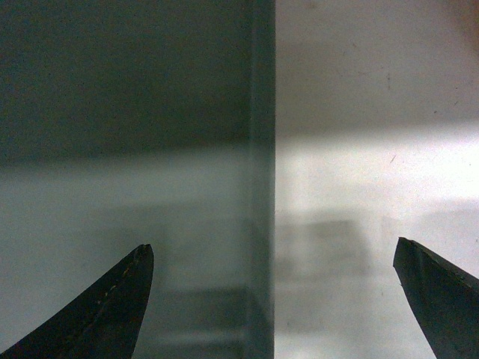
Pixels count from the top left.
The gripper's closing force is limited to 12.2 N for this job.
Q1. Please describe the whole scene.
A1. The view is a blurry close-up of a smooth surface, dark grey-green on the left and pale grey on the right, with a straight edge running between them. Soft bands of light and shadow cross it. Two dark gripper fingers reach in from the lower corners, with nothing clearly held between them.

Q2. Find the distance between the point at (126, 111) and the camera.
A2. Around 0.131 m.

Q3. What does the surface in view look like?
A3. It is a smooth, blurry surface with a dark grey-green area on the left and a paler grey area on the right.

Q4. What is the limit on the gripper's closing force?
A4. The closing force is limited to 12.2 N.

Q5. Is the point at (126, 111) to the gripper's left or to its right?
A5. Left.

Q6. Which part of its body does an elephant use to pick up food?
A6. Its trunk.

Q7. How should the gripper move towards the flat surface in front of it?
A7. Slowly and gently, avoiding hard contact.

